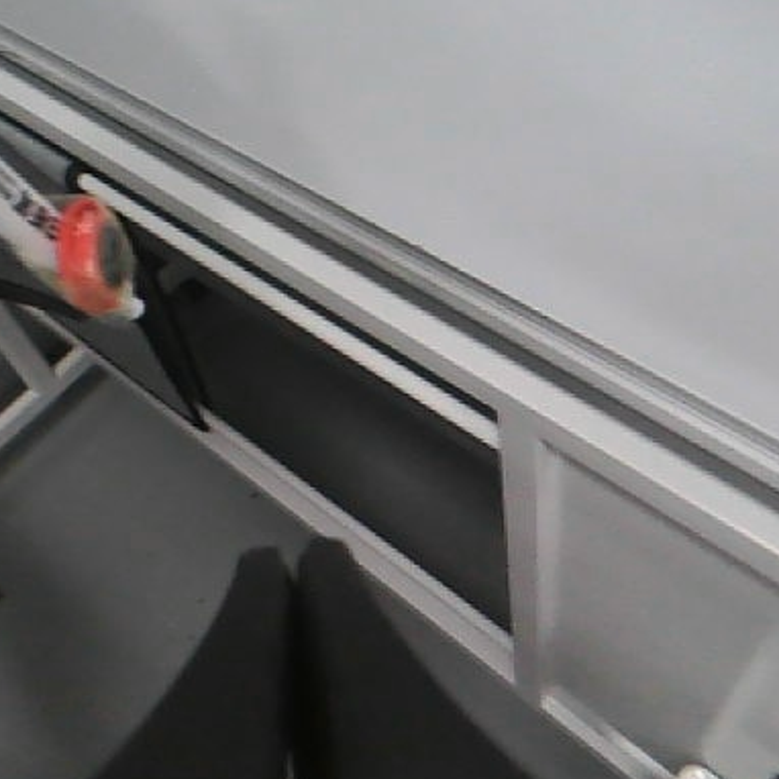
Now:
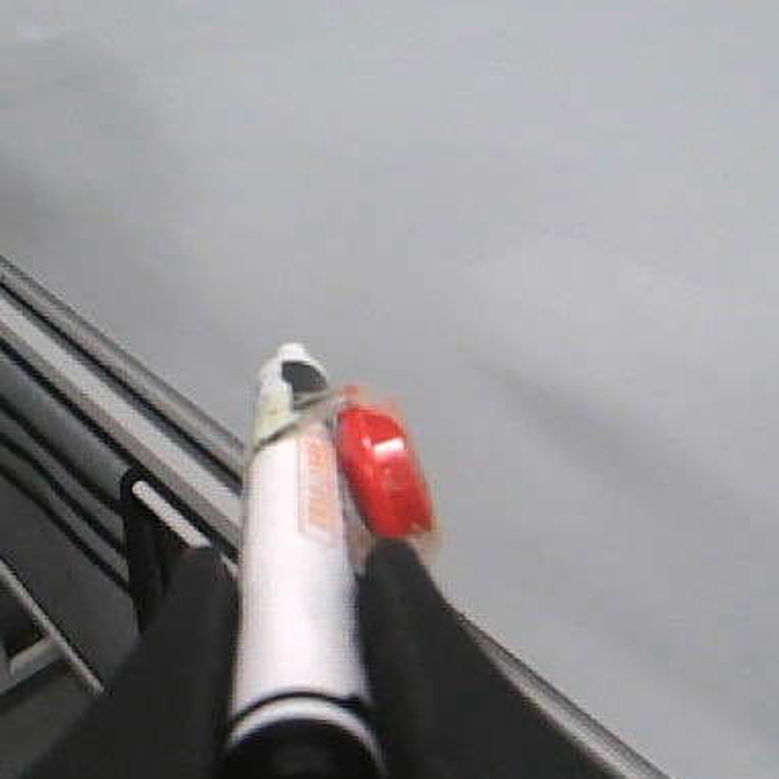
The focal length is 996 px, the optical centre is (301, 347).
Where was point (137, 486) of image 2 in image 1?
[82, 178]
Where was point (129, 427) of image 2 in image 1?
[51, 118]
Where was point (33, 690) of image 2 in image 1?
[81, 394]
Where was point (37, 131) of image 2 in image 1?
out of view
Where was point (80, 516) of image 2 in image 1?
hidden
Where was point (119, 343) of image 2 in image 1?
[6, 23]
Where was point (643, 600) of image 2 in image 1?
[589, 194]
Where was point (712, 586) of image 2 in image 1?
[660, 162]
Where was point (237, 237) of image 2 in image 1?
out of view
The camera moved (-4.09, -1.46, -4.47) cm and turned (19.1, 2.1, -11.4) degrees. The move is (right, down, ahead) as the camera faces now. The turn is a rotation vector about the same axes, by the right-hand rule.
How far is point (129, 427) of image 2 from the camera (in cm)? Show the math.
Match in image 1: (51, 118)
Lens distortion: small
With the camera's turn undone = (51, 118) rotated by (-19.1, -2.1, 11.4) degrees = (36, 404)
Shift in x = 36 - 129 = -93 px
Pixels from centre = 36 - 301 = -265 px
Depth = (focal length · move right - pixels from centre · move ahead) / shift = (996 · (-4.09) - (-265) · (-4.47)) / (-93) = (-4073.64 - 1184.55) / (-93) = -5258.19 / (-93) = 56.5 cm
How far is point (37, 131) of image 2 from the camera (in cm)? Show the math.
Match in image 1: out of view, so can't triangulate
Depth ≈ 52.0 cm
